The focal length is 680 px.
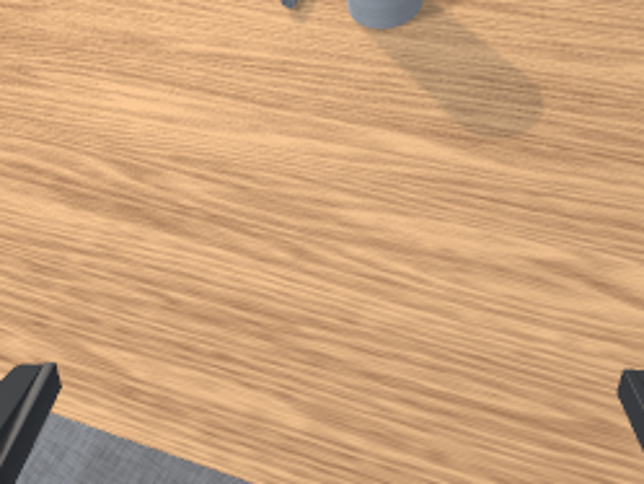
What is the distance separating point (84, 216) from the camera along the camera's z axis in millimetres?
311

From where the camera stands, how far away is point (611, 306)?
25.3 cm

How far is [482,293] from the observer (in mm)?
263

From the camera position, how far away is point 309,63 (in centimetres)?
33.3

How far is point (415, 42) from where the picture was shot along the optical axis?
1.076 feet

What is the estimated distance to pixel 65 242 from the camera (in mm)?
306

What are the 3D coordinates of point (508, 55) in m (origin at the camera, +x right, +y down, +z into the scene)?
(0.090, -0.090, 0.315)

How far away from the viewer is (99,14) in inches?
14.77

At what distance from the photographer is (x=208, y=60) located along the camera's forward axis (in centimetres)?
34.5

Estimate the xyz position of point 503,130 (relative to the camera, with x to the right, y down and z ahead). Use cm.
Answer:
(8.1, -5.0, 29.6)

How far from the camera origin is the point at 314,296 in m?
0.275
